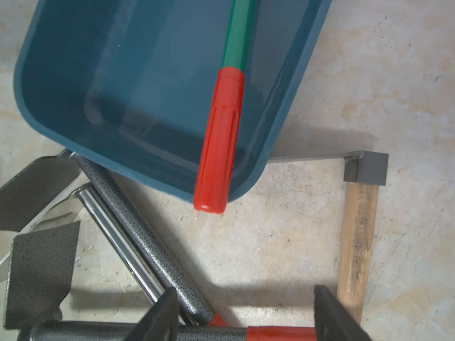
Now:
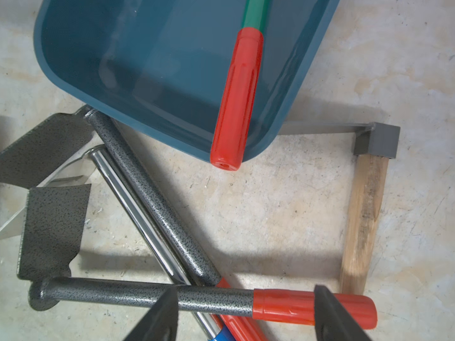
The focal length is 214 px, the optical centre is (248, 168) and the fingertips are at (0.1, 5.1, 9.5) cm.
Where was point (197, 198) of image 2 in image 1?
[188, 230]
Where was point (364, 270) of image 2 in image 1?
[359, 300]
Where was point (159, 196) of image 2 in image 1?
[148, 233]
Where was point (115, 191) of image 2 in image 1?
[103, 229]
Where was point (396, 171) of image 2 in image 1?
[388, 194]
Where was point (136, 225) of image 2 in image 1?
[125, 262]
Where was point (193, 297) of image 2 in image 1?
[185, 340]
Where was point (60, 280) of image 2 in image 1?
[49, 325]
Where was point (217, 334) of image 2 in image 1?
out of view
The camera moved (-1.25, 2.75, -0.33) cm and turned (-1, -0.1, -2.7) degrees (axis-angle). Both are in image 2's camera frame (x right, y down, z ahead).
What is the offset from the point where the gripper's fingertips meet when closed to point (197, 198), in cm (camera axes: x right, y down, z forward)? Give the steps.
Match in image 1: (188, 230)
Lens distortion: small, but non-square pixels can throw off triangulation
Depth ≈ 25.7 cm
Right of the camera ≈ -6.1 cm
Down from the camera ≈ 3.4 cm
Offset = (right, down, depth) − fingertips = (-6.1, 3.4, 25.7) − (0.1, 5.1, 9.5) = (-6.2, -1.7, 16.2) cm
Would closing now pinch that exact spot? no
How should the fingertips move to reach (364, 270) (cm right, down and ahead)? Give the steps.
Match in image 1: (359, 300)
Lens distortion: small
Without the rotation = (359, 300) rotated by (1, 0.1, 2.7) degrees = (352, 300)
Parallax in y = 300 − 270 = 30 px
Pixels from centre = 300 − 168 = 132 px
Depth = (focal length × move down − pixels from centre × move ahead) ÷ parallax = (214 × 2.75 − 132 × (-0.33)) ÷ 30 = (588.5 − (-43.56)) ÷ 30 = 632.06 ÷ 30 = 21.1 cm
Right of the camera ≈ 11.5 cm
Down from the camera ≈ 9.3 cm
Offset = (right, down, depth) − fingertips = (11.5, 9.3, 21.1) − (0.1, 5.1, 9.5) = (11.4, 4.2, 11.6) cm
Would closing now pinch that exact spot? no
